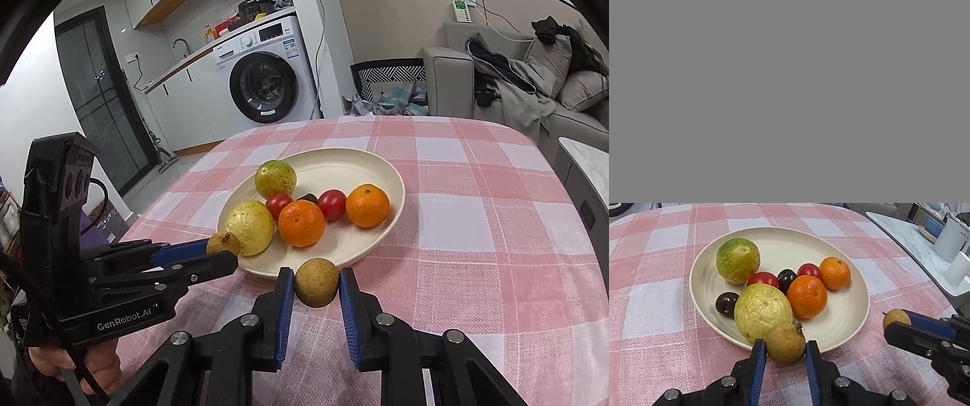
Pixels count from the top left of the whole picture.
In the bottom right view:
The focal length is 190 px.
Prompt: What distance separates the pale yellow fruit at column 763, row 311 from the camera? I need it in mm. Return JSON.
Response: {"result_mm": 133}

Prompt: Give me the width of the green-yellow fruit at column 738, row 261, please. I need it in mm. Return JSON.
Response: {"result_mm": 46}

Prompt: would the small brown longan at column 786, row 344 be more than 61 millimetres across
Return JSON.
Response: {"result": false}

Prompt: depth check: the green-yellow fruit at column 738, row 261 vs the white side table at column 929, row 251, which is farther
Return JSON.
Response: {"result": "white side table"}

